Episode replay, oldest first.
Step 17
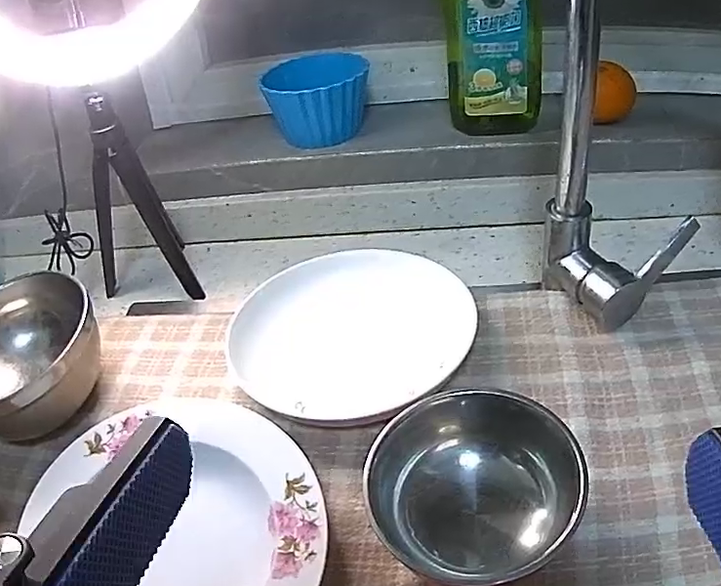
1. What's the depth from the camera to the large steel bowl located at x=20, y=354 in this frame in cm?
43.6cm
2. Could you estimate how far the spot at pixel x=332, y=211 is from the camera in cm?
60.1cm
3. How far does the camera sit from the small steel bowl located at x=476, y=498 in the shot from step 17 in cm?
31.6cm
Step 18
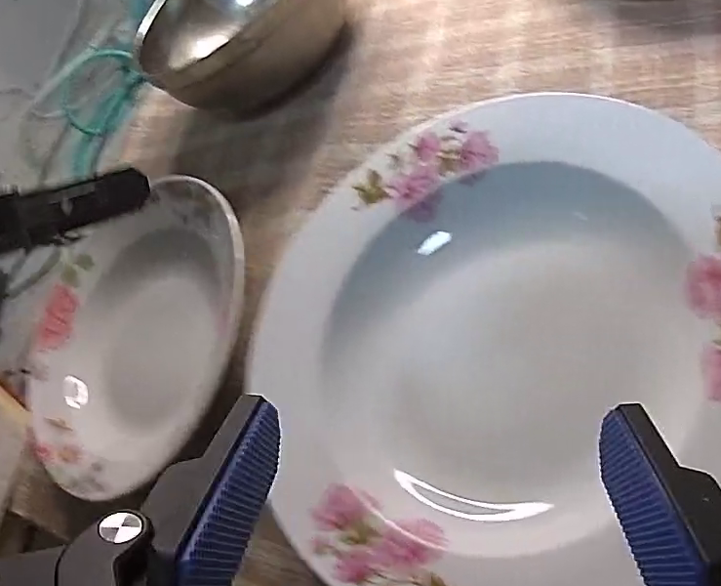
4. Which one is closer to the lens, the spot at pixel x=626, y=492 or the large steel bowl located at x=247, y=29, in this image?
the spot at pixel x=626, y=492
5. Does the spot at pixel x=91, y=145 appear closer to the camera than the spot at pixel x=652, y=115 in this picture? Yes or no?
no
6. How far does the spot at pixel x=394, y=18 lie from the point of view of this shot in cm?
33.7cm
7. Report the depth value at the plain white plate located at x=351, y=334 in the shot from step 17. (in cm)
45.8cm
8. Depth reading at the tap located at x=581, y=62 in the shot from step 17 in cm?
34.4cm
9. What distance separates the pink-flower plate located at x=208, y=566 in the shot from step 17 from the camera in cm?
31.9cm
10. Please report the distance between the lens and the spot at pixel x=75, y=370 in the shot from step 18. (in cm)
33.4cm
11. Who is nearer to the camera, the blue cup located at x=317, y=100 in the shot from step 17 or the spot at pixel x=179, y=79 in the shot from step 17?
the blue cup located at x=317, y=100 in the shot from step 17
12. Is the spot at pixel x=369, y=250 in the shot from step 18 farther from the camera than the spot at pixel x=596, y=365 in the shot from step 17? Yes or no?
no
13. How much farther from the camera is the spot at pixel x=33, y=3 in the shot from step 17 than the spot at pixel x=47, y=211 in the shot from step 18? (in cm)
22.1cm
